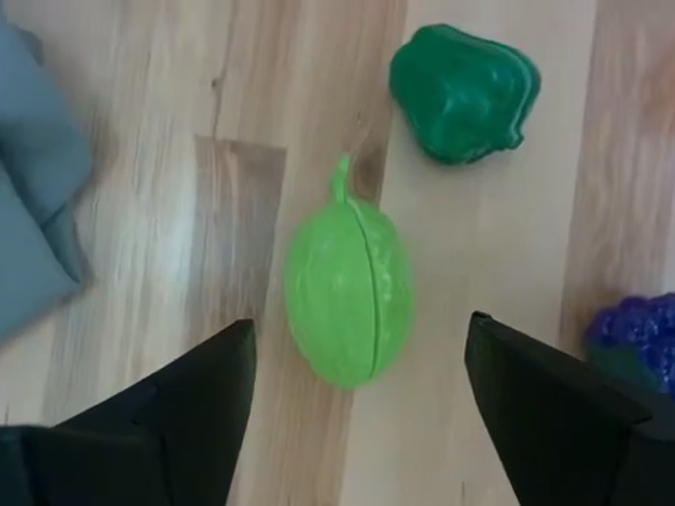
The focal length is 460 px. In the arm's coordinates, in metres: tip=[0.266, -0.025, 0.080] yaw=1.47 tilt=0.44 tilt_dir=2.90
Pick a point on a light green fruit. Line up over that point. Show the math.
Light green fruit: at (349, 294)
Spot straight below the gripper: (336, 325)
Offset right in the image: about 0.004 m
Offset up in the image: about 0.010 m
Image right, in the arm's axes = (cos(yaw), sin(yaw)) = (cos(1.47), sin(1.47)) = (0.101, 0.995)
Image up, in the arm's axes = (-sin(yaw), cos(yaw)) = (-0.995, 0.101)
Move = offset right * image right + offset up * image up = 0.004 * (0.101, 0.995) + 0.010 * (-0.995, 0.101) = (-0.010, 0.005) m
Goal = tip + move = (0.266, -0.025) + (-0.010, 0.005) = (0.256, -0.020) m
Length of the move = sqrt((-0.010)^2 + 0.005^2) = 0.011 m
Lined up before moving (within 0.02 m)? 0.011 < 0.02, so yes
